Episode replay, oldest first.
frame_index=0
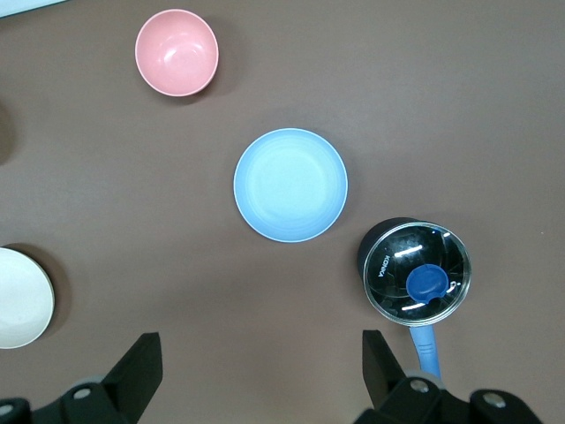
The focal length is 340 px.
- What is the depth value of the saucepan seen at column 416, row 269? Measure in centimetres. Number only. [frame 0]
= 51.8
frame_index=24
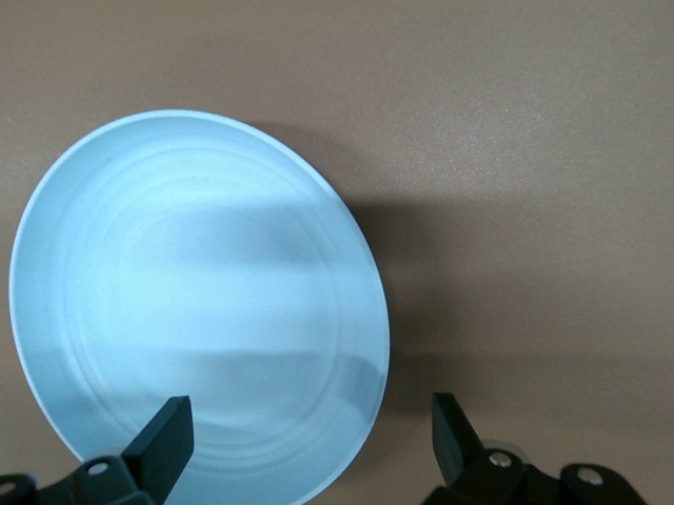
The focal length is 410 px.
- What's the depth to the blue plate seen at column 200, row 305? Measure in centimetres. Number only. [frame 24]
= 21.2
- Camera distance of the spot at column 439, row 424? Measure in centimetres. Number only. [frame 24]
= 13.5
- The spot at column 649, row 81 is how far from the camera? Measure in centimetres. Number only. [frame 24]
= 16.5
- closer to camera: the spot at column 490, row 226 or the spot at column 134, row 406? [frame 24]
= spot at column 490, row 226
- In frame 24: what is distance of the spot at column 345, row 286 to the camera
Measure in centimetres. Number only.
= 19.4
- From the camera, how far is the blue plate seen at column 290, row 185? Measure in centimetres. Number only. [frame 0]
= 61.8
